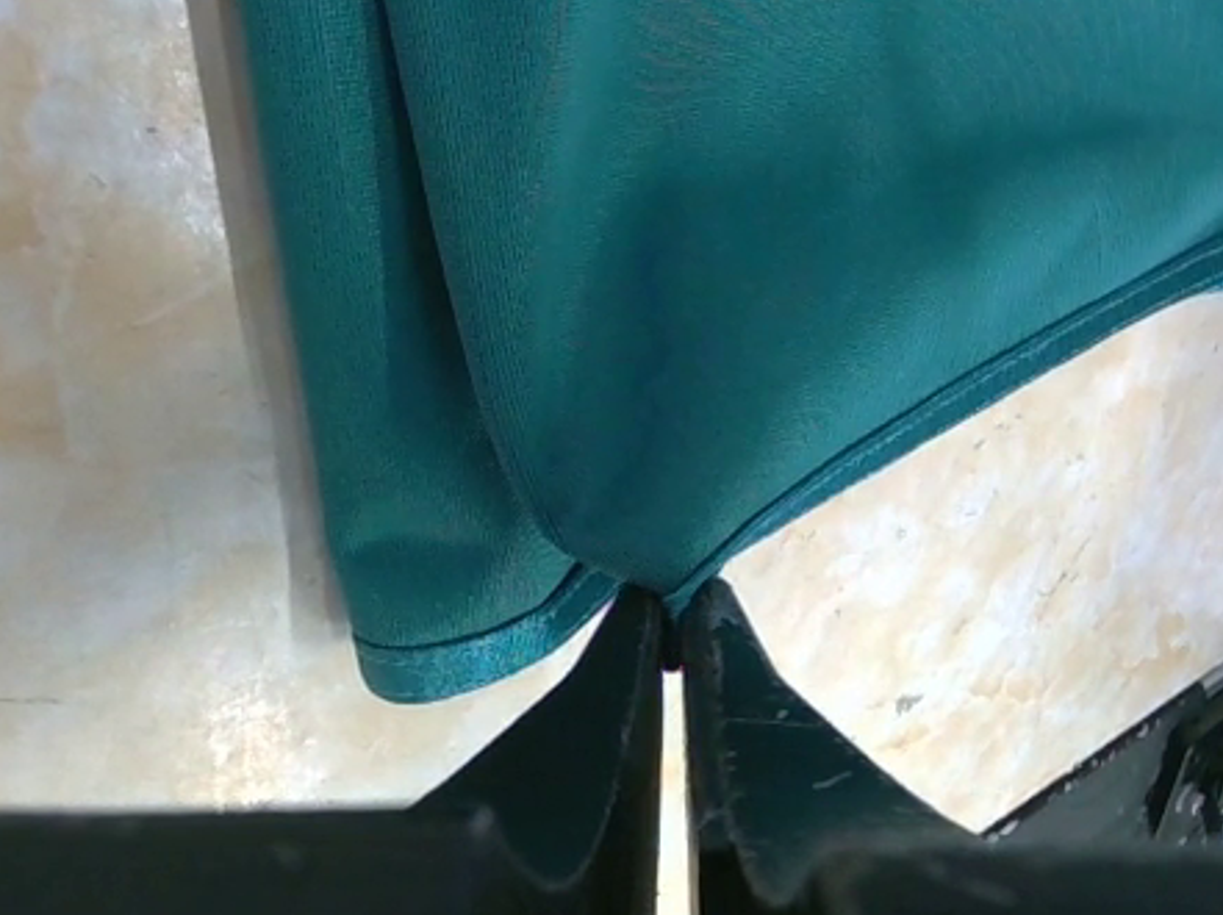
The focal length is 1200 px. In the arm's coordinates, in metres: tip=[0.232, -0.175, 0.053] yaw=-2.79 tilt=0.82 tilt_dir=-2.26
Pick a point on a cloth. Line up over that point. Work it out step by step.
Cloth: pixel (783, 84)
Spot straight below the gripper: (537, 517)
Offset right in the picture ≈ 0.049 m
Offset up in the picture ≈ 0.052 m
Picture right, in the arm's axes = (cos(yaw), sin(yaw)) = (cos(-2.79), sin(-2.79)) = (-0.939, -0.344)
Picture up, in the arm's axes = (-sin(yaw), cos(yaw)) = (0.344, -0.939)
Move = offset right × picture right + offset up × picture up = 0.049 × (-0.939, -0.344) + 0.052 × (0.344, -0.939) = (-0.028, -0.066) m
Goal = tip + move = (0.232, -0.175) + (-0.028, -0.066) = (0.204, -0.241) m
Length of the move = √((-0.028)² + (-0.066)²) = 0.072 m
Already lined up (within 0.02 m)? 0.072 ≥ 0.02, so no
